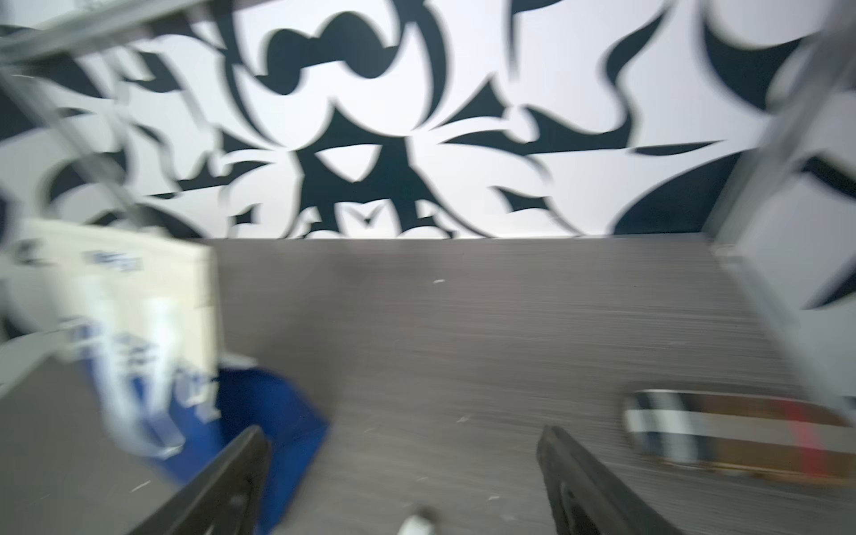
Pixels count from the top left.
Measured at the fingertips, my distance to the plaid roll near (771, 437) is 32.5 cm.
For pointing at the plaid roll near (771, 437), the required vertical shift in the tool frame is down.
